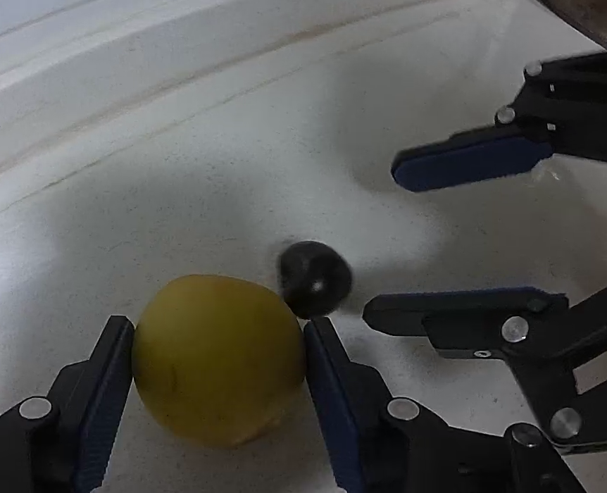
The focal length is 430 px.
In this image, the depth of point (550, 282) is roughly 183mm.
The Euclidean distance from point (32, 103) to point (301, 416) measures 181mm.
Measured from the camera, point (84, 220) is 169mm away.
The camera is separated from point (553, 51) by 339mm.
Between point (425, 277) and point (513, 20), the lens is nearest to point (425, 277).
Of the two, point (301, 416) and point (32, 103), the farther is point (32, 103).
